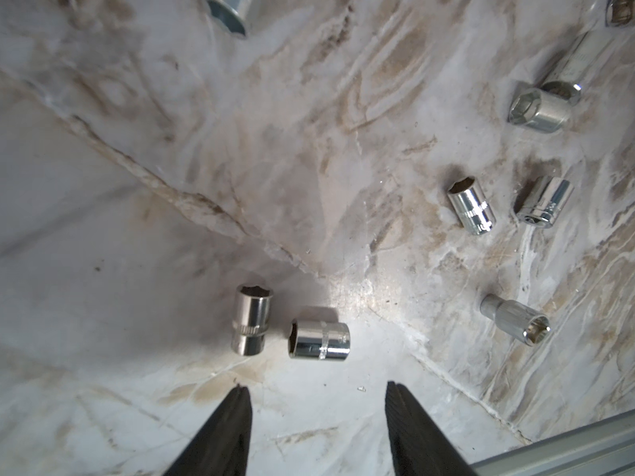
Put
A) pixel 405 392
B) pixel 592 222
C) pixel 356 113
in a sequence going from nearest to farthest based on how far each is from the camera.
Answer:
pixel 405 392
pixel 356 113
pixel 592 222

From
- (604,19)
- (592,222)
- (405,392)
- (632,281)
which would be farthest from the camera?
(632,281)

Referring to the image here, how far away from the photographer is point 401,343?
0.476ft

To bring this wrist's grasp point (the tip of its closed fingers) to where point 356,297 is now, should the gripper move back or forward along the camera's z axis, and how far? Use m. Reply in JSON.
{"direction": "forward", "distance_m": 0.039}

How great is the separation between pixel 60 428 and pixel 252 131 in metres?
0.14

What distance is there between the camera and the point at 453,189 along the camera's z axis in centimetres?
12.9

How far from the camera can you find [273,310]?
0.12 m

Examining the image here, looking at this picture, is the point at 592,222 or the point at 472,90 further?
the point at 592,222

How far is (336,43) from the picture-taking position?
108 millimetres

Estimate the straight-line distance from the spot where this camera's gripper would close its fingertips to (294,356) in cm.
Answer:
2.5

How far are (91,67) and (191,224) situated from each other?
0.06m

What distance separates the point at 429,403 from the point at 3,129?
8.80 inches

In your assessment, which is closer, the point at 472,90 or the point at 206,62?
the point at 206,62

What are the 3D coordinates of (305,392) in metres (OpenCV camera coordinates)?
(-0.006, 0.075, 0.136)

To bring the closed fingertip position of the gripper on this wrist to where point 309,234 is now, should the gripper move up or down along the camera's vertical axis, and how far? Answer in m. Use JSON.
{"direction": "up", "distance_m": 0.055}

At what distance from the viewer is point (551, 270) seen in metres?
0.16

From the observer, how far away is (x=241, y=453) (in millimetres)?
83

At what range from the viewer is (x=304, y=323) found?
0.12 m

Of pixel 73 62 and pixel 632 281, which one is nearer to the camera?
pixel 73 62

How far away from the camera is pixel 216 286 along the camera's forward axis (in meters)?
0.11

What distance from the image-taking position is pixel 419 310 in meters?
0.14

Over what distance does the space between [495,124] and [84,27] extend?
0.551ft

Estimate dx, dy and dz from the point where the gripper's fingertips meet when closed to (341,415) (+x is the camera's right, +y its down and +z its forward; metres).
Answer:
(0.012, 0.038, 0.052)

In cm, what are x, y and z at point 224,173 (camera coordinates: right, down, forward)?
(-3.7, -2.4, 10.7)

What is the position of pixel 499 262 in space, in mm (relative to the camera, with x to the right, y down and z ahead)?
(103, 13, 151)

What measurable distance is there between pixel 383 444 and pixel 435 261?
0.11 metres

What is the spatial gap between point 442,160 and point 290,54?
81 mm
